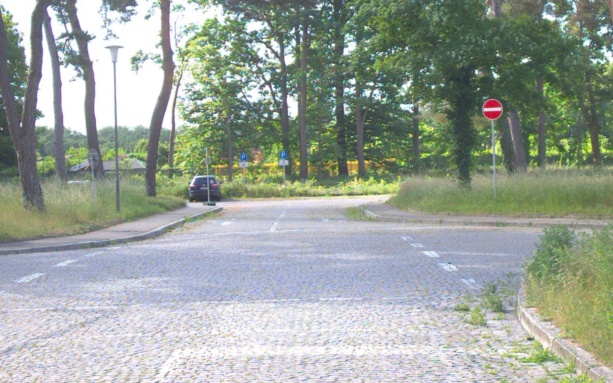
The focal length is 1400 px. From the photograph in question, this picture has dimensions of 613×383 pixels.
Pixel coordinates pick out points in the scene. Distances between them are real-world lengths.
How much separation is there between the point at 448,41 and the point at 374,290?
28.7 metres

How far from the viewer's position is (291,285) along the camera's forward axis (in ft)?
59.1

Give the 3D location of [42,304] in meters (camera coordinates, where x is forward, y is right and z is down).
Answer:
(16.65, -3.14, 1.34)

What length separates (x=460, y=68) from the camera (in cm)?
4502

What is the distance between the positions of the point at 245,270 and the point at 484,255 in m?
4.45

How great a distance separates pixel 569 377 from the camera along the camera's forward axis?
10.4m

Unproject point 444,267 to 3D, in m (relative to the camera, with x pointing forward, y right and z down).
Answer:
(20.54, 2.02, 1.12)

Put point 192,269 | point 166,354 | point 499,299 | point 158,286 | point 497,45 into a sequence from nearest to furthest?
point 166,354, point 499,299, point 158,286, point 192,269, point 497,45

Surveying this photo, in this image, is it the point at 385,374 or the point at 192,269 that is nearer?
the point at 385,374

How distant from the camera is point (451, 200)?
4446 centimetres

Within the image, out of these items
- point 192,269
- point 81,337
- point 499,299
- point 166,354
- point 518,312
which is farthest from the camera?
point 192,269

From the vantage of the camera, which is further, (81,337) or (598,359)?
(81,337)

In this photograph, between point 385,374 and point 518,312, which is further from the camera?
point 518,312

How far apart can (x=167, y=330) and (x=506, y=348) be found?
10.7ft

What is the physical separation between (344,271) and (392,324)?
677 centimetres

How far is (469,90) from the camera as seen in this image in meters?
44.8

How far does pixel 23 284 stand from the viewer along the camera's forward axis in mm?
19643

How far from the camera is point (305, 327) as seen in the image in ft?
44.1

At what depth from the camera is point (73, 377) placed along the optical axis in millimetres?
10525

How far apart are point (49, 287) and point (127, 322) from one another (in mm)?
5042

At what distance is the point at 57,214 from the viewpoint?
123ft

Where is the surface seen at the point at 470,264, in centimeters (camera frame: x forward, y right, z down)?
(2115, 248, 109)

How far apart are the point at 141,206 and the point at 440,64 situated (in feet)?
35.5
